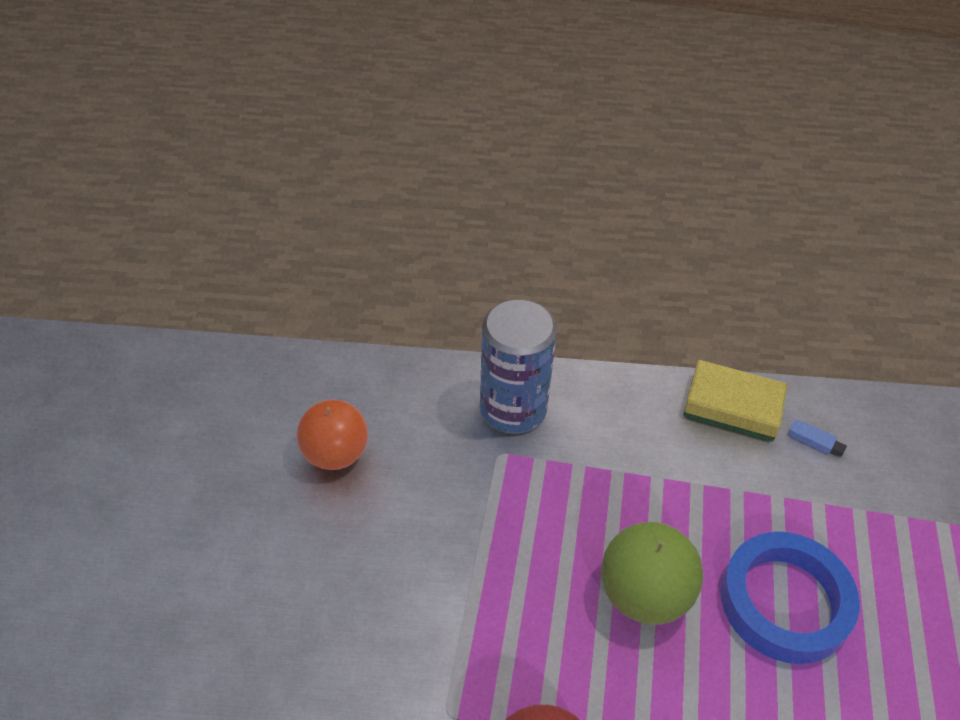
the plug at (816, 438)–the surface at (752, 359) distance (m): 1.2
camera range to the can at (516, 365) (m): 0.8
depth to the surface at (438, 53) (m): 2.8
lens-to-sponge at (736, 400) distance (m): 0.9
